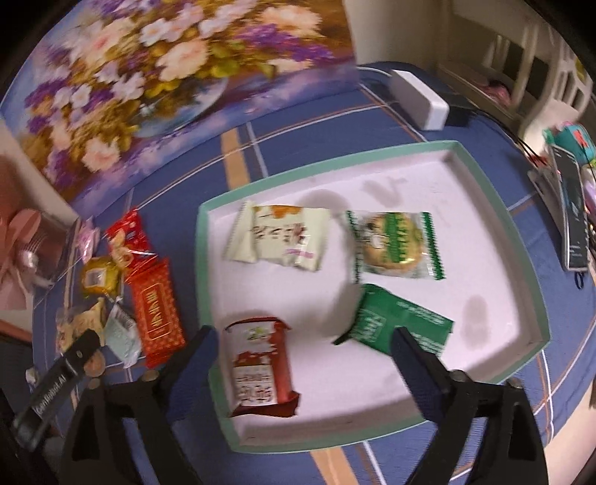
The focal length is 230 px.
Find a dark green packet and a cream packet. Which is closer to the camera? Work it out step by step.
Dark green packet: pixel (394, 320), depth ≈ 14.7 cm
Cream packet: pixel (279, 238), depth ≈ 19.2 cm
Comparison: 14.7 < 19.2
Closer: dark green packet
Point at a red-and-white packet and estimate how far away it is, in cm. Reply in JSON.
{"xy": [258, 369], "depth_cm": 15.3}
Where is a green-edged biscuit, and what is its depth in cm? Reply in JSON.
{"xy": [394, 247], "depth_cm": 16.7}
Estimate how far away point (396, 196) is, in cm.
20.9
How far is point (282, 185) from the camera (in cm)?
21.9
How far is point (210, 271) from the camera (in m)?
0.209
